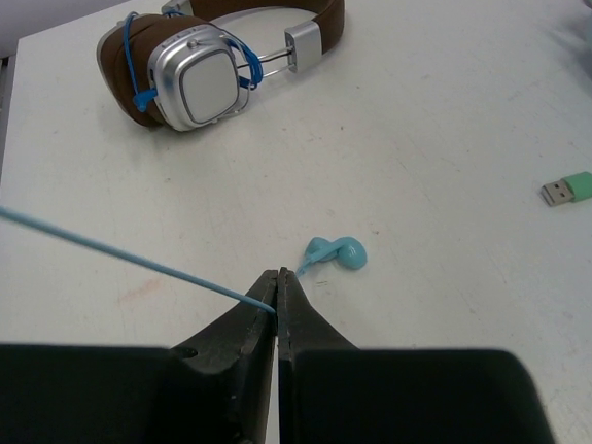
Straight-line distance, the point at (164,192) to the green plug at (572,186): 25.7 cm.
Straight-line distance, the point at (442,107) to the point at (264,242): 16.3 cm.
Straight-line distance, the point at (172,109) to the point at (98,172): 8.3 cm.
